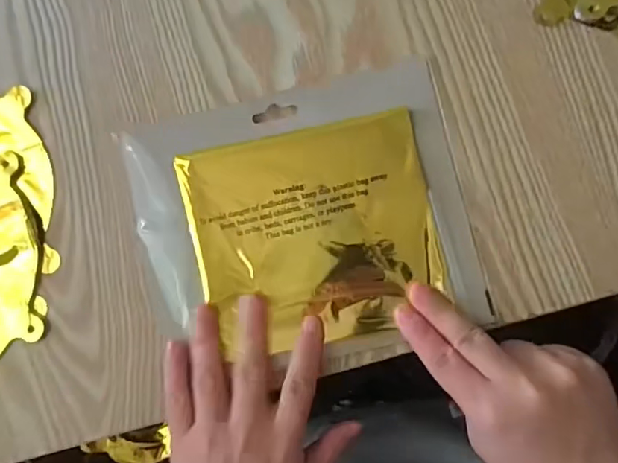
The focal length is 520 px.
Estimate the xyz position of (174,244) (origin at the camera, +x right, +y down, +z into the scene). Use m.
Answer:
(-0.082, 0.008, 0.321)

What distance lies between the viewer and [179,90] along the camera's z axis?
33.7cm

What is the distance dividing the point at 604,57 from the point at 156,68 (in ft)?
0.899

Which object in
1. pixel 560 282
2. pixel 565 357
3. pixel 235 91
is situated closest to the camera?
pixel 565 357

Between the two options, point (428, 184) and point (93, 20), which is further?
point (93, 20)

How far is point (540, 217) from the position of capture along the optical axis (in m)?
0.309

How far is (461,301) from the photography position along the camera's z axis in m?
0.303

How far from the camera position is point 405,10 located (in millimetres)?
329

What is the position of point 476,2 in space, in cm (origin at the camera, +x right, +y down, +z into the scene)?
(10.3, -14.0, 32.6)

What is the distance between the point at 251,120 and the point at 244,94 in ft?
0.061

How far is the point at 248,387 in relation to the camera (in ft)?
0.970

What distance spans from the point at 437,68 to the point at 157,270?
8.30 inches

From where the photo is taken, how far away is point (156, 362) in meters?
0.319

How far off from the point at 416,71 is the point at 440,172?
6.4 centimetres

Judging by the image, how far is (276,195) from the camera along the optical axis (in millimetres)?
315

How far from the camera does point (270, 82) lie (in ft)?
1.090

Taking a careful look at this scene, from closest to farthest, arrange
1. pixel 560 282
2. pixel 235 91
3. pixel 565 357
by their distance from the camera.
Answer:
pixel 565 357 < pixel 560 282 < pixel 235 91

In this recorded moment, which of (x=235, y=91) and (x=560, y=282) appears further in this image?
(x=235, y=91)

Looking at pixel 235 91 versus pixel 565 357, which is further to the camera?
pixel 235 91

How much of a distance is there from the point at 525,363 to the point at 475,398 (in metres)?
0.032

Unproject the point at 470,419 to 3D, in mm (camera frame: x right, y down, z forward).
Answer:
(84, 98, 271)

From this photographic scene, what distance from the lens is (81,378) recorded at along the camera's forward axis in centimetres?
32.5

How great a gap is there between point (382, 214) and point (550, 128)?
0.366 ft
